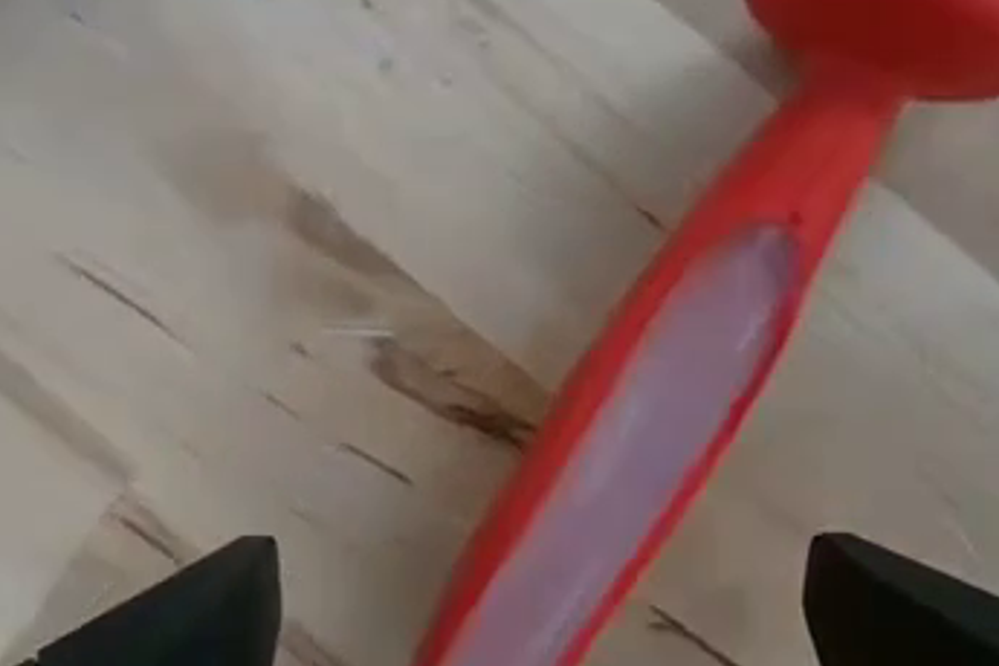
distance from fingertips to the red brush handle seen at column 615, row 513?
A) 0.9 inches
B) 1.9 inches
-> A
